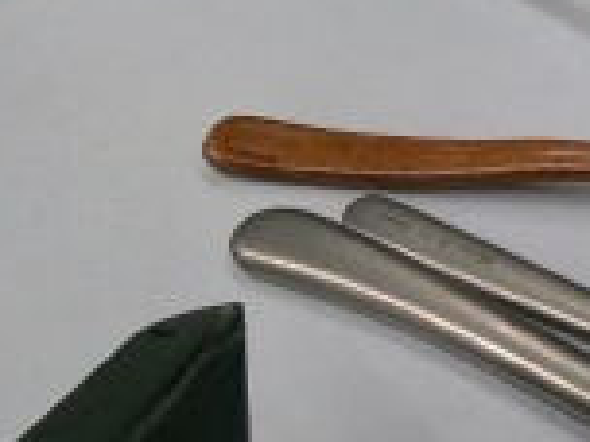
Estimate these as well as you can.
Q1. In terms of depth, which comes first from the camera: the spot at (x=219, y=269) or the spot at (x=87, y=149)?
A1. the spot at (x=219, y=269)

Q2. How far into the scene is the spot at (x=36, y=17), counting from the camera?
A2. about 281 mm

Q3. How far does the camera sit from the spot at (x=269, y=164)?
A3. about 201 mm

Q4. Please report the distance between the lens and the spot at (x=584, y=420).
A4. about 140 mm

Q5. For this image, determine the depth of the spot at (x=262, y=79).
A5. about 234 mm

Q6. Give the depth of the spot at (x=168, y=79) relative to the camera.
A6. about 243 mm

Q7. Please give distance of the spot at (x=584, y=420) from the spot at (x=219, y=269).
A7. about 86 mm

